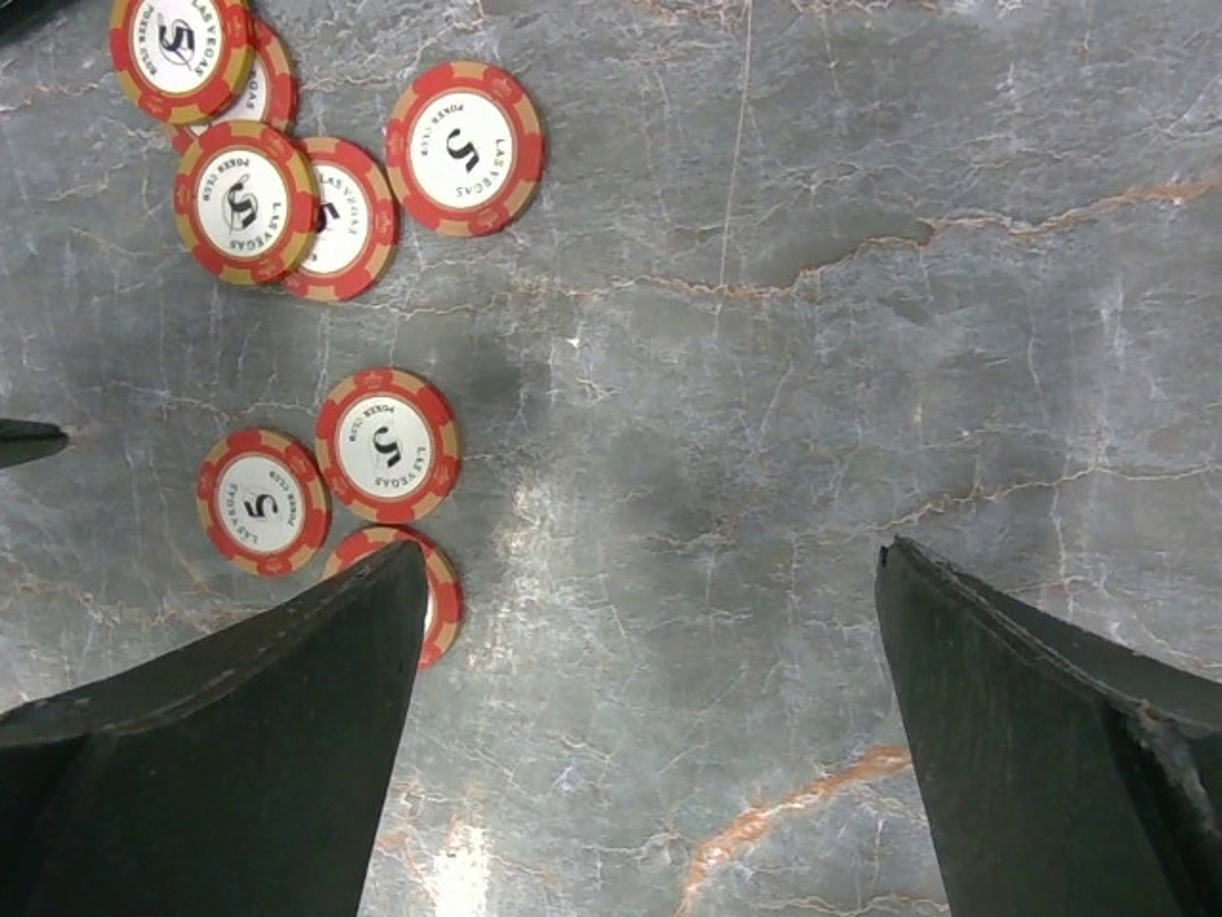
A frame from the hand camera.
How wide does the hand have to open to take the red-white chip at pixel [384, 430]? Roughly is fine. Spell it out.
thirty-nine millimetres
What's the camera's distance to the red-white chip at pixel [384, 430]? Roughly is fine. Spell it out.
two hundred nine millimetres
